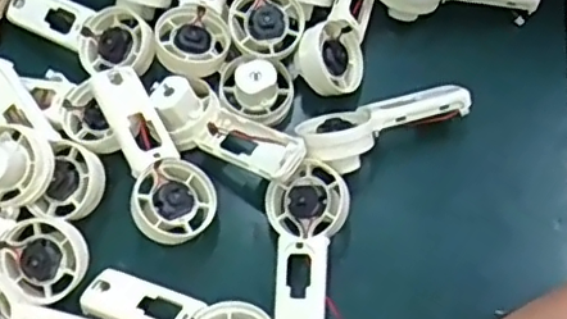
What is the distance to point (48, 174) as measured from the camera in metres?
0.348

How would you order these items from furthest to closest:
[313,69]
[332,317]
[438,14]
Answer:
[438,14] → [313,69] → [332,317]

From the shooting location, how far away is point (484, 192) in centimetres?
38.0

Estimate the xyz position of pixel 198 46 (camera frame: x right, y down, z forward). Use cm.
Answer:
(-4.6, -6.1, 38.4)

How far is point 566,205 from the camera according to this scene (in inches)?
14.55

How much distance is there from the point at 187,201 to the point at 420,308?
0.412 feet

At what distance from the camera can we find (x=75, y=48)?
0.391 metres

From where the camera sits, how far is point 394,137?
1.286 ft

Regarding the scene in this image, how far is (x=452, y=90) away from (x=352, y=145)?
0.214 feet

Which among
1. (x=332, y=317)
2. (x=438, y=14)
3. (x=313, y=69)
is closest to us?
(x=332, y=317)

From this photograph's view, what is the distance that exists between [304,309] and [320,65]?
0.402 ft

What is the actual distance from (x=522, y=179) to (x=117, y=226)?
0.216m

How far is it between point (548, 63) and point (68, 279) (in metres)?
0.285

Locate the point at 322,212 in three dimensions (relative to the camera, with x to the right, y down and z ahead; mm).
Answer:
(19, 26, 349)

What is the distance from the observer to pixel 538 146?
0.389 m

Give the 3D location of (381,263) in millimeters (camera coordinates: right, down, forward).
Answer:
(50, 52, 360)

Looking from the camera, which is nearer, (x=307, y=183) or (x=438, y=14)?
(x=307, y=183)

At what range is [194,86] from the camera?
38.0 centimetres

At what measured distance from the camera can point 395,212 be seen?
372mm

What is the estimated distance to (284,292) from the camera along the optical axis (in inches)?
13.41

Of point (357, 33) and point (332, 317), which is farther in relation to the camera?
point (357, 33)

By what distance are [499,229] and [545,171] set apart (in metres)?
0.044

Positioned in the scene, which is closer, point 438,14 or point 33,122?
point 33,122
